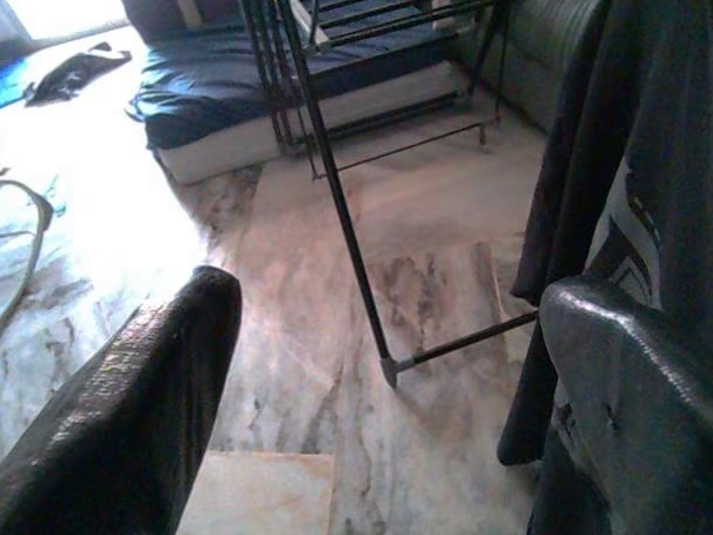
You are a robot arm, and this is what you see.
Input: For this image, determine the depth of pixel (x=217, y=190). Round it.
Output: 118 cm
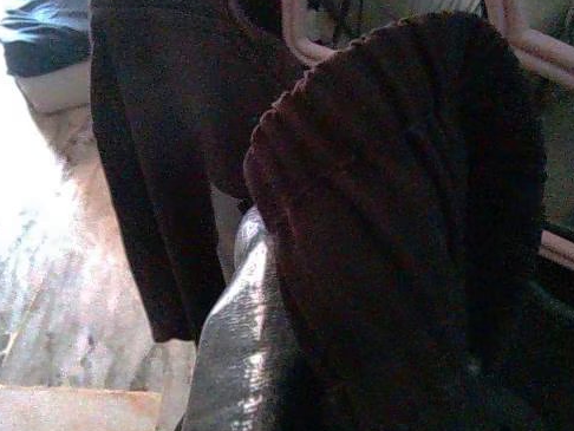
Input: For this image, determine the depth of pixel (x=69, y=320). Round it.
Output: 82 cm
